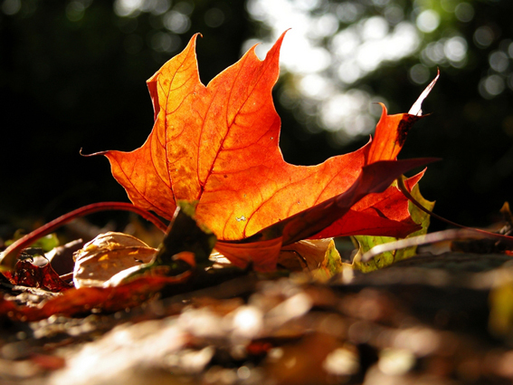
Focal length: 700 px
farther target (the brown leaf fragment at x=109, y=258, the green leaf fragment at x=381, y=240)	the green leaf fragment
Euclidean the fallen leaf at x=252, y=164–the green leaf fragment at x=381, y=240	54 millimetres
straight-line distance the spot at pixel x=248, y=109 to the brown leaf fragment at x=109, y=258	61 millimetres
